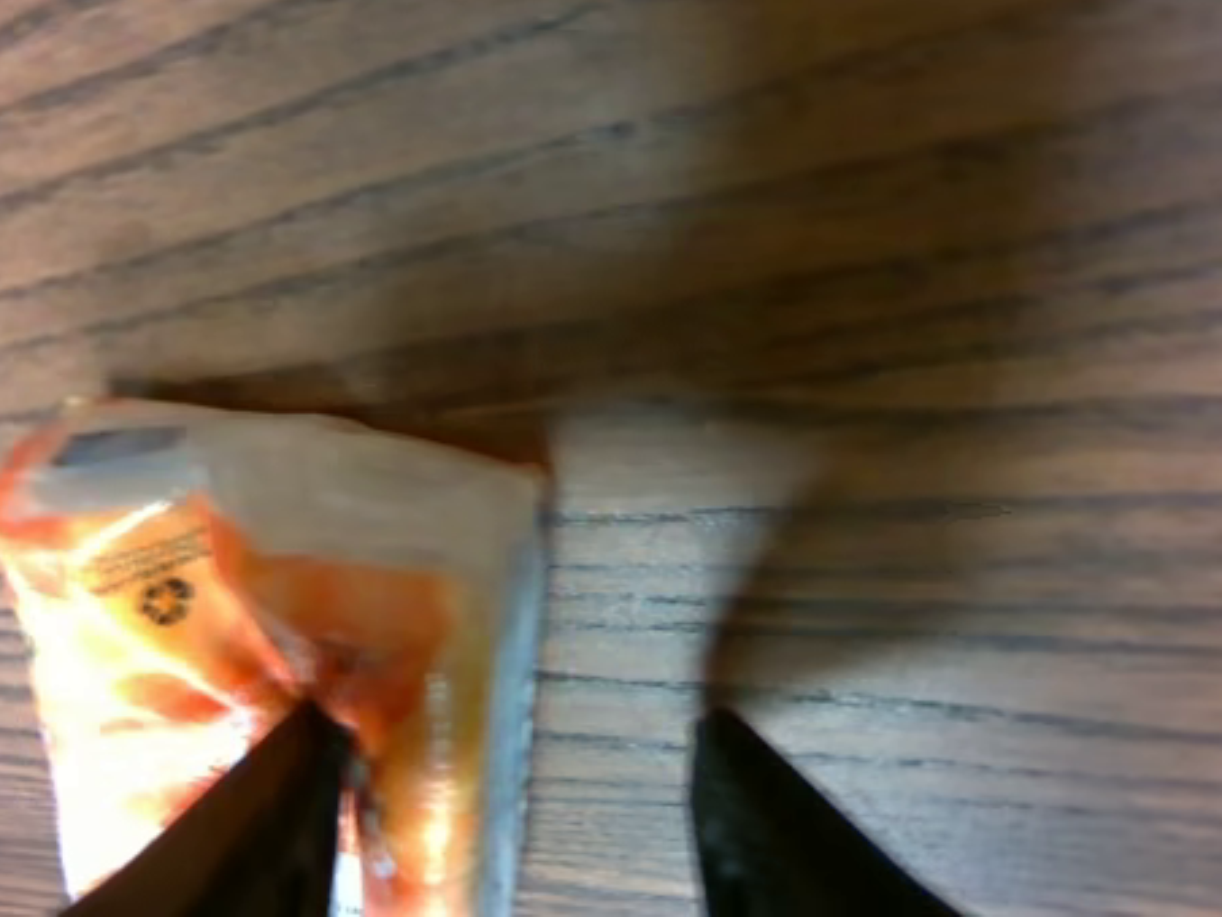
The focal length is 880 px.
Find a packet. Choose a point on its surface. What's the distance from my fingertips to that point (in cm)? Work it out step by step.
Where the fingertips would meet: pixel (523, 748), depth ≈ 9.5 cm
Packet: pixel (258, 561), depth ≈ 8.3 cm
Forward = object depth - fingertip depth = 8.3 - 9.5 = -1.2 cm
Right of the fingertips ≈ -2.5 cm
Down from the fingertips ≈ -2.2 cm
Total distance = √(forward² + right² + down²) = √((-1.2)² + (-2.5)² + (-2.2)²) = 3.5 cm
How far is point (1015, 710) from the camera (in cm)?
9.0
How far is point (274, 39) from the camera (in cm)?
7.6
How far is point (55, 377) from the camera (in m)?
0.100
